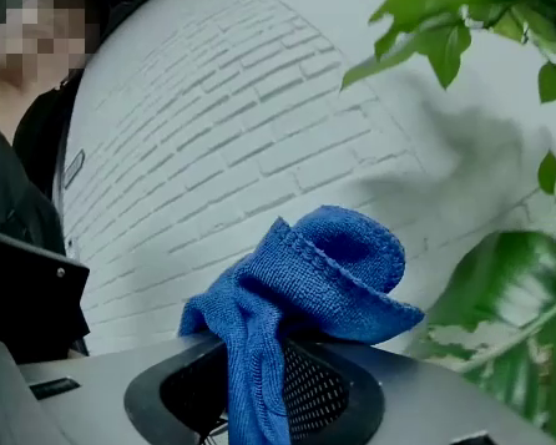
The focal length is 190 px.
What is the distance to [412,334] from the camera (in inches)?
11.92

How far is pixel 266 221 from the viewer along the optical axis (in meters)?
0.41

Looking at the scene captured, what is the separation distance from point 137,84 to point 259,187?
2.625ft

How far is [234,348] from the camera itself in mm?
77

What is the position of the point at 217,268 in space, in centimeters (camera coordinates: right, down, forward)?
(-14.5, 11.1, 42.9)

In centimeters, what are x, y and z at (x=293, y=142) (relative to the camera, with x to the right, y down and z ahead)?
(3.6, -17.9, 40.8)

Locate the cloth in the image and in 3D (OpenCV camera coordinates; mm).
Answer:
(322, 277), at (19, 23, 78)

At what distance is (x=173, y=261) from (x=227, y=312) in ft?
1.51

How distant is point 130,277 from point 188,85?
26.51 inches

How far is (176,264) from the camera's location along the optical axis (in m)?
0.46

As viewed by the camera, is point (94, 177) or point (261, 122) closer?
point (261, 122)

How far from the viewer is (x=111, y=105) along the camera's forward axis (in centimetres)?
64.5

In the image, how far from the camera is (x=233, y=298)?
8.9 centimetres

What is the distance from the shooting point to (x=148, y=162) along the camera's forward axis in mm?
517

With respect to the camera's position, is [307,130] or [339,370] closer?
[339,370]

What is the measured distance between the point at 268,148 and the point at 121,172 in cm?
57.0

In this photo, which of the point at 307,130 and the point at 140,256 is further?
the point at 140,256

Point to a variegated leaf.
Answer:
(521,314)

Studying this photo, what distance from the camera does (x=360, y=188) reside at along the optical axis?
36.8 cm
